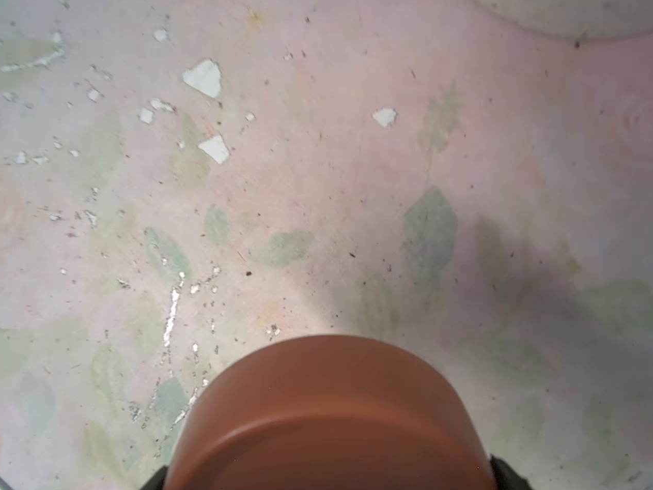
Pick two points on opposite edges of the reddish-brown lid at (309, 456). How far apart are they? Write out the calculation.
Actual size ~ 6.7 cm
Edges: (173, 456), (486, 456)
Size in the image = 486 - 173 = 313 px
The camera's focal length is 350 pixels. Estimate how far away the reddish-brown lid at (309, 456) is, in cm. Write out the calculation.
Distance = focal length * actual size / size in the image = 350 * 6.7 / 313 = 7.5 cm
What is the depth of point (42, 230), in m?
0.204
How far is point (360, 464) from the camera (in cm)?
6.9
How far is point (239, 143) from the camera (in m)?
0.199
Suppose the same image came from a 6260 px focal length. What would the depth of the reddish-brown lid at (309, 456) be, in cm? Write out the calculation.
Distance = focal length * actual size / size in the image = 6260 * 6.7 / 313 = 134.0 cm
